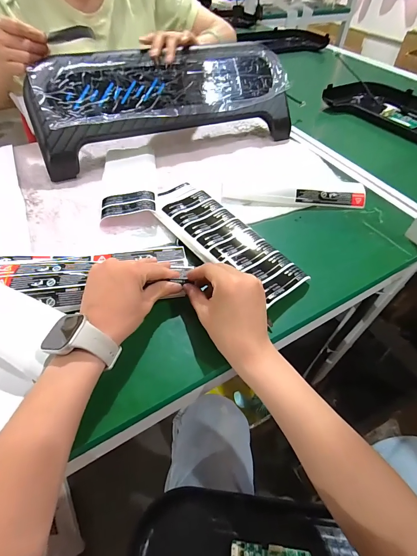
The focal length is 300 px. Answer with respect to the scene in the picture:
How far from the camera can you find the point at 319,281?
0.478 meters

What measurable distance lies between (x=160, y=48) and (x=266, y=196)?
0.308 m

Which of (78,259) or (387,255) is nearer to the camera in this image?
(78,259)

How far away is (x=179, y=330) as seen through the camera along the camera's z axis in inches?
13.96

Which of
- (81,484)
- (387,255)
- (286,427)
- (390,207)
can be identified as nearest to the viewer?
(286,427)

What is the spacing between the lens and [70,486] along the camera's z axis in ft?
2.854

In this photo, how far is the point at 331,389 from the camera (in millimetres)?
1122

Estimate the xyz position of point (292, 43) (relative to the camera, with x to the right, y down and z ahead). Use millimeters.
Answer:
(331, -927, 1191)

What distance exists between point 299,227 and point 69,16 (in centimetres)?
70.3

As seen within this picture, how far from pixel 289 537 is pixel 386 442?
225 mm

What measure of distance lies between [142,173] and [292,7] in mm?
1824

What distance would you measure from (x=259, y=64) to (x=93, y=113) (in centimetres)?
32.8

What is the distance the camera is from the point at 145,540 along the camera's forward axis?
365mm

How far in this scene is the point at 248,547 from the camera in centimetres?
36.5

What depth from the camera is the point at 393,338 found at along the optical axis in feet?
3.557

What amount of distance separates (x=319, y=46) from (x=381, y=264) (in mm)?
1109

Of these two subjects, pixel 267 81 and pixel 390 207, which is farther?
pixel 267 81

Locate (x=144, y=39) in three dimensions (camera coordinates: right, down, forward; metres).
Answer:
(-0.106, -0.394, 0.497)

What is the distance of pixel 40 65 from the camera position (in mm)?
467

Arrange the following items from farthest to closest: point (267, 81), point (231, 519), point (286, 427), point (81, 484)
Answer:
point (81, 484), point (267, 81), point (231, 519), point (286, 427)

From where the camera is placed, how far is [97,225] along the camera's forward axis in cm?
44.6

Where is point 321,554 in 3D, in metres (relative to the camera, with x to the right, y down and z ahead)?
(0.136, 0.333, 0.362)

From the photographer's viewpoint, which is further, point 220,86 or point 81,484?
point 81,484
